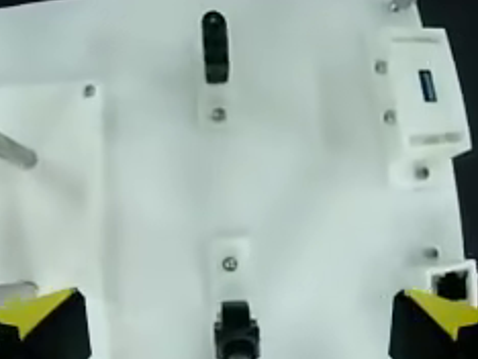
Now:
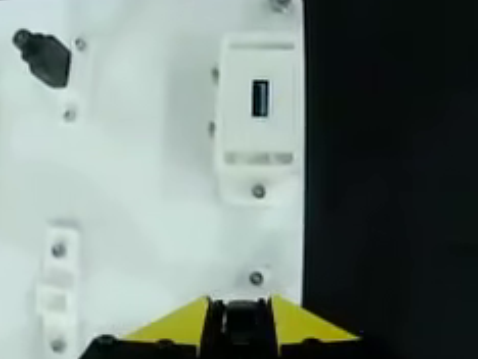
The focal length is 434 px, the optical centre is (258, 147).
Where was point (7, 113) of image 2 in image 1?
[130, 118]
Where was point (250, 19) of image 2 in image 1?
[378, 17]
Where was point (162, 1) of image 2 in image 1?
[292, 0]
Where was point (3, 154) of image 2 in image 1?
[134, 165]
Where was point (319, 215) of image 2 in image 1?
[465, 189]
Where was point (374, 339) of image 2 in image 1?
out of view
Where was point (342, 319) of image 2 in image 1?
out of view
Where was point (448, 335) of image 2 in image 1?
out of view
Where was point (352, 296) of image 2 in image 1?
out of view
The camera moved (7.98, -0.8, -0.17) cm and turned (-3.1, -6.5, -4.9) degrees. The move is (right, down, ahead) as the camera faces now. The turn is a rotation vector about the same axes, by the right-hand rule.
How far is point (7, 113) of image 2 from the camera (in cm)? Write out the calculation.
In image 1: (130, 118)
Lens distortion: too large to triangulate
Depth ≈ 16.3 cm
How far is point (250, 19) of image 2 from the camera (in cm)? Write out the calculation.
In image 1: (378, 17)
Lens distortion: too large to triangulate
Depth ≈ 16.7 cm
